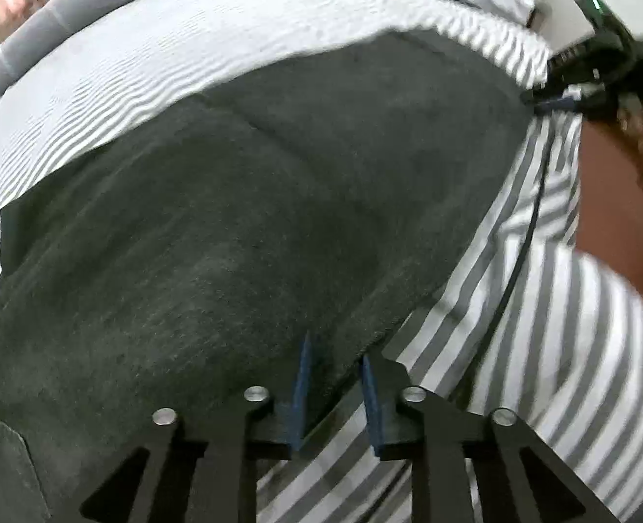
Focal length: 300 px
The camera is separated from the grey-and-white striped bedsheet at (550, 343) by 0.12m.
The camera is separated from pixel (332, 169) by 0.16m.
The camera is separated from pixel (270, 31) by 0.26m.
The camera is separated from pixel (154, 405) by 0.10m.
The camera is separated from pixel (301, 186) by 0.15m.
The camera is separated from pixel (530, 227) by 0.16m.
